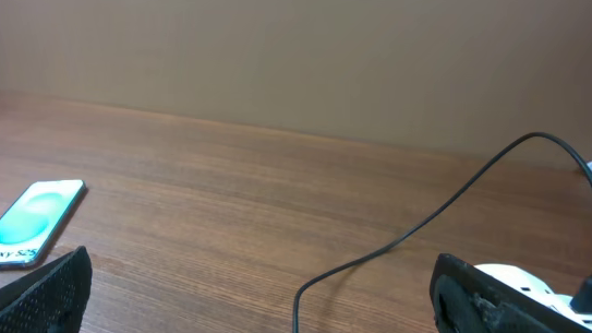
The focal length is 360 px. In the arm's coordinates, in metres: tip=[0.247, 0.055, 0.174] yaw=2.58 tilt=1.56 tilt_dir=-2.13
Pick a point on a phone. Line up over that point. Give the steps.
Phone: pixel (11, 248)
Going straight down, the gripper lands: below the picture
Offset right in the picture ≈ -0.244 m
Offset up in the picture ≈ 0.195 m
Picture right, in the arm's axes = (cos(yaw), sin(yaw)) = (cos(2.58), sin(2.58)) = (-0.846, 0.533)
Picture up, in the arm's axes = (-sin(yaw), cos(yaw)) = (-0.533, -0.846)
Move = offset right · picture right + offset up · picture up = -0.244 · (-0.846, 0.533) + 0.195 · (-0.533, -0.846) = (0.102, -0.295) m
Target = tip + move = (0.247, 0.055) + (0.102, -0.295) = (0.349, -0.240) m
Distance to move = √(0.102² + (-0.295)²) = 0.312 m
Lined up to begin with (within 0.02 m)? 0.312 ≥ 0.02, so no
